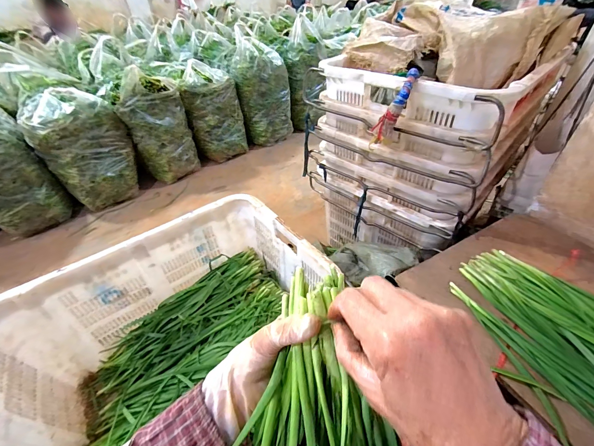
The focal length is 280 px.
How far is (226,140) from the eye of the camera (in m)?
1.652

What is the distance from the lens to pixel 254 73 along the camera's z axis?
156.0 cm

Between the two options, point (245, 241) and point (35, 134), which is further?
point (35, 134)

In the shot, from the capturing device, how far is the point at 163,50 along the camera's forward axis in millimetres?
1685

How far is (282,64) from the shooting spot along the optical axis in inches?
64.43

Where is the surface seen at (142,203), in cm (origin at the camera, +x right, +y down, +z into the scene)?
(-79.4, -9.8, 144.5)

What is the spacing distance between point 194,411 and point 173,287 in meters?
0.656

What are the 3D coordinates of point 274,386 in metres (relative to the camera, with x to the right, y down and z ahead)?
(-0.019, 0.137, 0.235)

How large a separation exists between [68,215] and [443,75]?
165.9 centimetres

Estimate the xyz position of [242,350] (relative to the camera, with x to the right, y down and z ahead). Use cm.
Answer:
(-5.0, 11.7, 25.8)

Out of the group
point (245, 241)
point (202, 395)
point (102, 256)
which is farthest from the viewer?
point (245, 241)

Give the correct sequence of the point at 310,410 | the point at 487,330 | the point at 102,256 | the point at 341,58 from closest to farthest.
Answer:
the point at 310,410 → the point at 487,330 → the point at 102,256 → the point at 341,58

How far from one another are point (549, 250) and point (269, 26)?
6.883 feet

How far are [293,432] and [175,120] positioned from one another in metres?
1.509

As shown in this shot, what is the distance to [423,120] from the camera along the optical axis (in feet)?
2.022

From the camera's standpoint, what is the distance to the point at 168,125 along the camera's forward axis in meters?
1.388

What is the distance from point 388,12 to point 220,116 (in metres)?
0.999

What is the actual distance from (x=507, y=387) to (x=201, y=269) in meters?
0.772

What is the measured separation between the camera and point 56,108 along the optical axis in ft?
3.709

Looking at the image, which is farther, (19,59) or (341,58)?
(19,59)

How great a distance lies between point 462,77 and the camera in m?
0.625

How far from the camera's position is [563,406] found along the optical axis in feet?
1.255

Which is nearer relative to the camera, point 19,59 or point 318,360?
point 318,360
